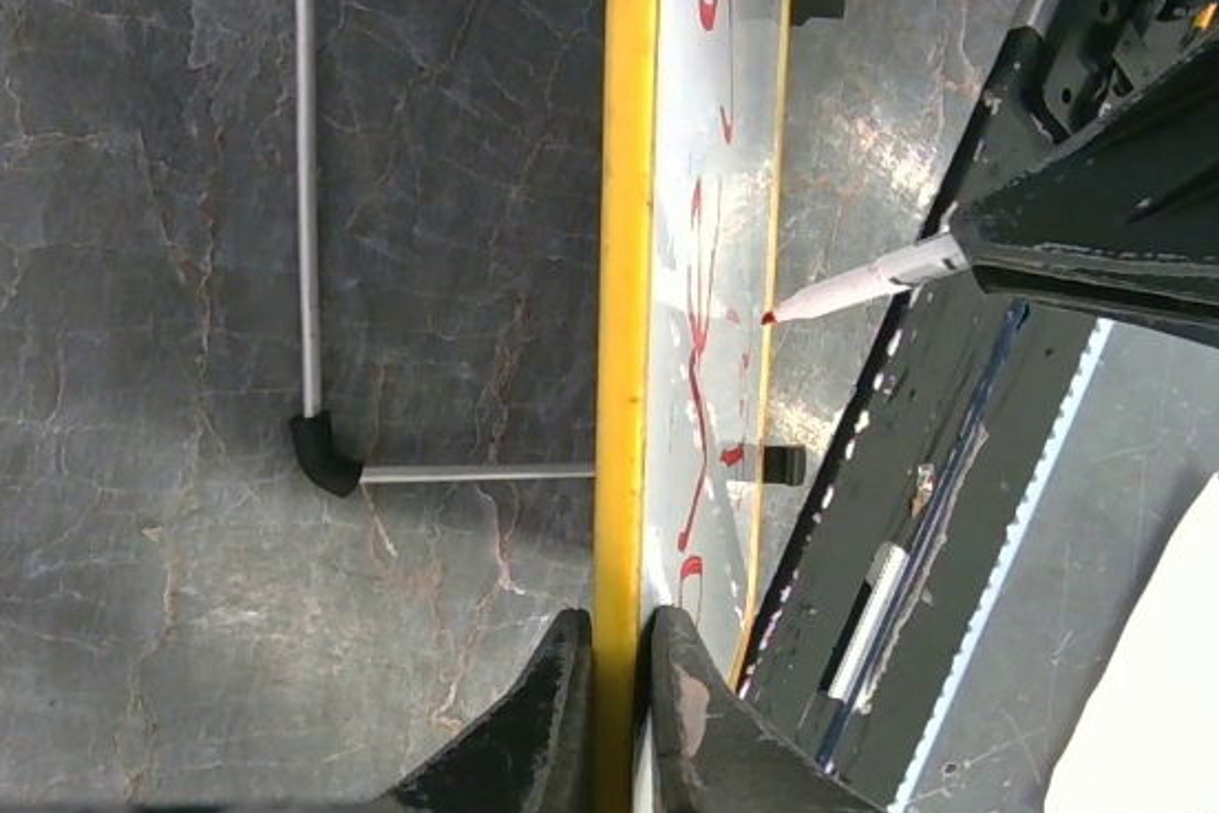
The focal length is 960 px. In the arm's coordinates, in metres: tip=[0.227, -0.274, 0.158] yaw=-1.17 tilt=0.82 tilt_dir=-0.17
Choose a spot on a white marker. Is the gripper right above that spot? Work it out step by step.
White marker: pixel (926, 261)
Where the gripper would land: (363, 475)
Error right in the image: about 0.108 m
Error up in the image: about 0.058 m
Image right, in the arm's axes = (cos(yaw), sin(yaw)) = (cos(-1.17), sin(-1.17)) = (0.390, -0.921)
Image up, in the arm's axes = (-sin(yaw), cos(yaw)) = (0.921, 0.390)
Move = error right * image right + error up * image up = 0.108 * (0.390, -0.921) + 0.058 * (0.921, 0.390) = (0.096, -0.077) m
New position = tip + move = (0.227, -0.274) + (0.096, -0.077) = (0.323, -0.351) m
Length of the move = sqrt(0.096^2 + (-0.077)^2) = 0.123 m
Lined up (within 0.02 m)? 0.123 >= 0.02, so no
